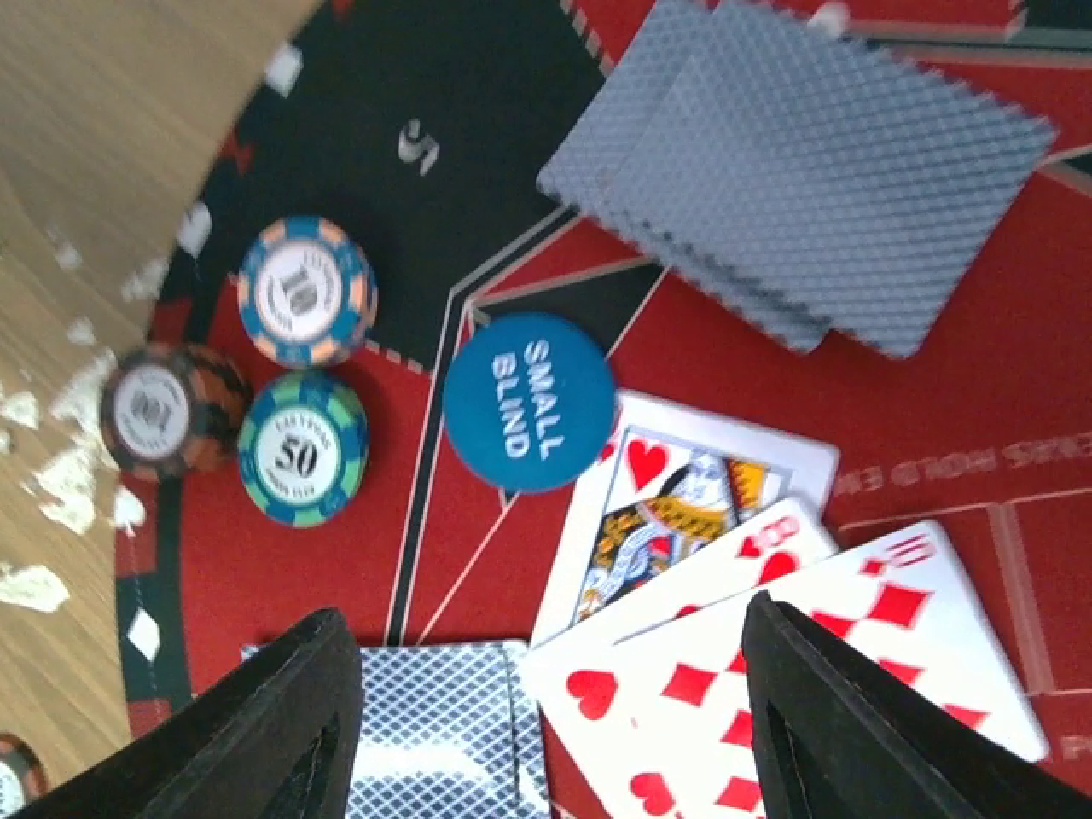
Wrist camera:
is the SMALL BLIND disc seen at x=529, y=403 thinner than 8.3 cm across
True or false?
True.

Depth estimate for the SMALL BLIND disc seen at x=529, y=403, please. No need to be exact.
About 0.18 m.

